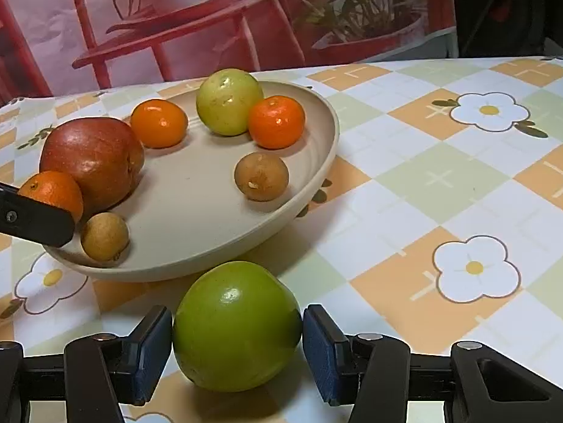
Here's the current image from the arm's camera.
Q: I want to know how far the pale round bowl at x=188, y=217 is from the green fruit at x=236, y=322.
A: 0.138 m
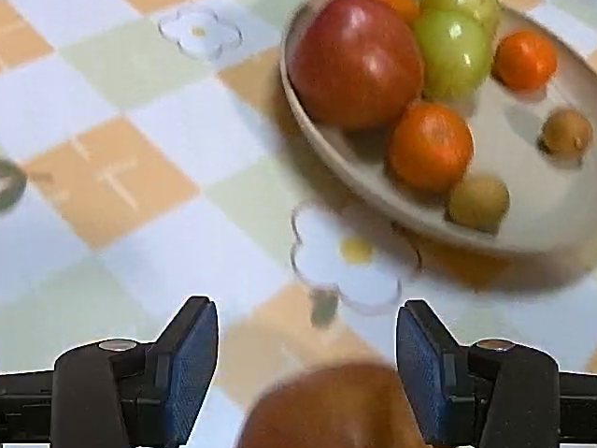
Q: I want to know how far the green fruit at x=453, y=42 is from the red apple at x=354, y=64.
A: 0.070 m
